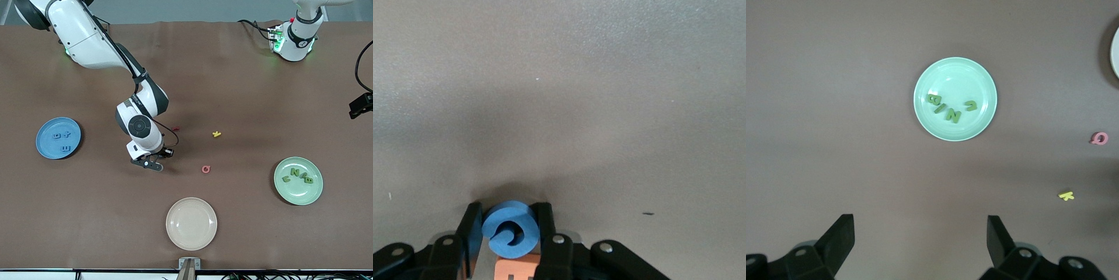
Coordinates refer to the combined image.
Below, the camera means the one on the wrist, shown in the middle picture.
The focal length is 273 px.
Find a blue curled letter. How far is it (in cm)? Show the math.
Location: (510, 231)
Opposite edges: (500, 204), (520, 256)
Apparent span = sqrt((520 - 500)^2 + (256 - 204)^2) = 56 px
Physical span ≈ 3.3 cm
Depth = focal length * physical span / apparent span = 273 * 3.3 / 56 = 16.1 cm
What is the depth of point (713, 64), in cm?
13.7
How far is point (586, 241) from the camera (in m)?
0.159
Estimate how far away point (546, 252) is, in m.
0.107
